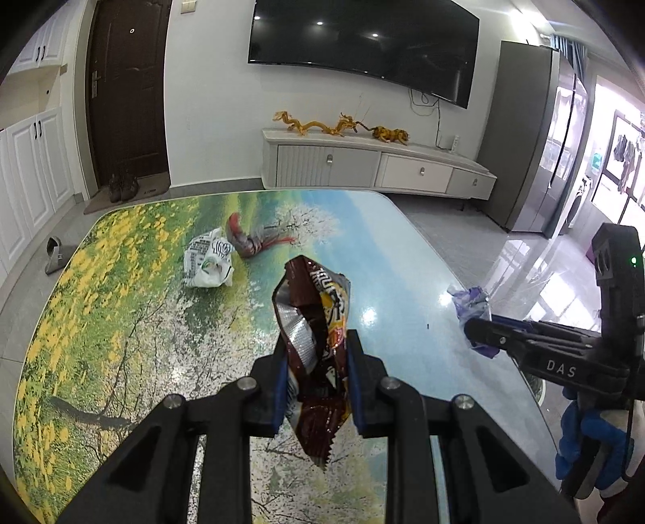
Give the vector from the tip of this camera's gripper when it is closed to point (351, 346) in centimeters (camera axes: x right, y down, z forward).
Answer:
(1.3, -0.4, -3.1)

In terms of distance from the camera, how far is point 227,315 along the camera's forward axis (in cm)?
22.4

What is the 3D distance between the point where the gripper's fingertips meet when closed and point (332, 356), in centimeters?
3.3

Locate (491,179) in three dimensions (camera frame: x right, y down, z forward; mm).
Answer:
(1403, -752, 1565)

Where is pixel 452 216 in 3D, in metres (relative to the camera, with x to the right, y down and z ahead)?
(0.974, -0.407, 1.604)

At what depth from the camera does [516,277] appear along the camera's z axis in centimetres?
115.3

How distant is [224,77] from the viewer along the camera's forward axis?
0.966 m

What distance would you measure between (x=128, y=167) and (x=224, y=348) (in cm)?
229.2

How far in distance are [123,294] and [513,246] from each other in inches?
83.94

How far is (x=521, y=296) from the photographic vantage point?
1.031m

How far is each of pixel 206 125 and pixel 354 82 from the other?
913mm

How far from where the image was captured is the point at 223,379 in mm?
175

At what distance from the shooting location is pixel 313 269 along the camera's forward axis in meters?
0.115

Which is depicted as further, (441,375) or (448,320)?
(448,320)

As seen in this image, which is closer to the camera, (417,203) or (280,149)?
(280,149)

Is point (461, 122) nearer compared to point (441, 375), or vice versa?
point (441, 375)

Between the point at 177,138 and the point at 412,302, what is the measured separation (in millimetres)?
1510

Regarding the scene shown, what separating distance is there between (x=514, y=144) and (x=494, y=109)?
38.3 centimetres

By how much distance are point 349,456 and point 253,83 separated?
60.21 inches

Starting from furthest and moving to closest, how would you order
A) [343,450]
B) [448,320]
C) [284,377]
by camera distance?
[448,320]
[343,450]
[284,377]

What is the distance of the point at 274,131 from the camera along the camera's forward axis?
1185mm

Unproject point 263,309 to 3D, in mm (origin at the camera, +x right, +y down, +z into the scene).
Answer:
(-54, 36, 235)

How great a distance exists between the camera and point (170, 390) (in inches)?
6.19

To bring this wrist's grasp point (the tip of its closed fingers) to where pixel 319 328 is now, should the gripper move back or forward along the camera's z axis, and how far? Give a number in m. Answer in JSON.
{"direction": "back", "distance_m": 0.027}

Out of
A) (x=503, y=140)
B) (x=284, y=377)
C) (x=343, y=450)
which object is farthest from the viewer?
(x=503, y=140)

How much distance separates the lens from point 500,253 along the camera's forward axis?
1331 mm

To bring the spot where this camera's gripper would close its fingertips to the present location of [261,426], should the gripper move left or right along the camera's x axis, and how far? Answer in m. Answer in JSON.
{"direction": "left", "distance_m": 0.017}
